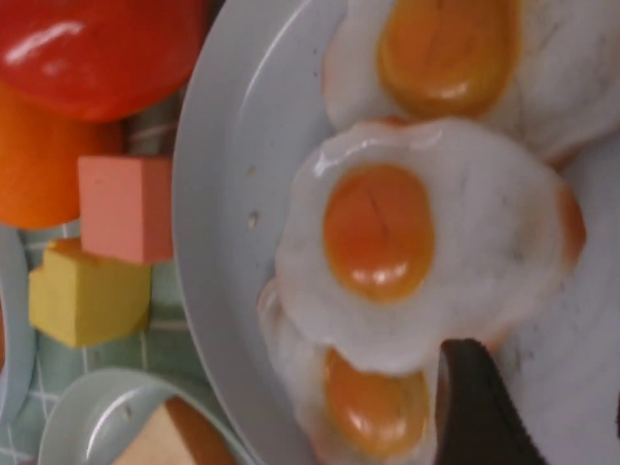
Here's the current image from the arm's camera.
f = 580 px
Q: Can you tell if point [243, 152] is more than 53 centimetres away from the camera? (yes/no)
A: No
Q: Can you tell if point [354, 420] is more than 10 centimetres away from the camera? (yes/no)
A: Yes
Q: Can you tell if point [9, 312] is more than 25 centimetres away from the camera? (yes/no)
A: Yes
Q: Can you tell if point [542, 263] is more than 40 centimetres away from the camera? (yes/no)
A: No
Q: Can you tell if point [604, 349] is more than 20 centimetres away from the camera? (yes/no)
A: No
